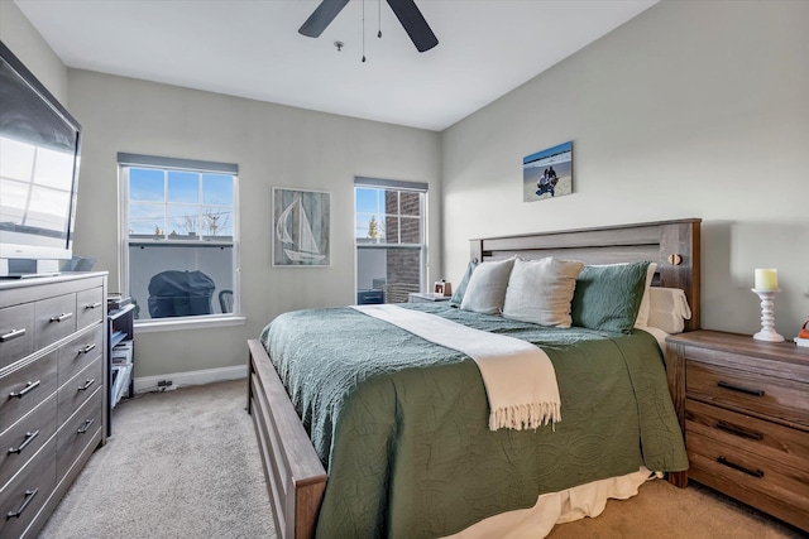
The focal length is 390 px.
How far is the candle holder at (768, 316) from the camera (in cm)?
184.2
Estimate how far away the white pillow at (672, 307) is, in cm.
216.4
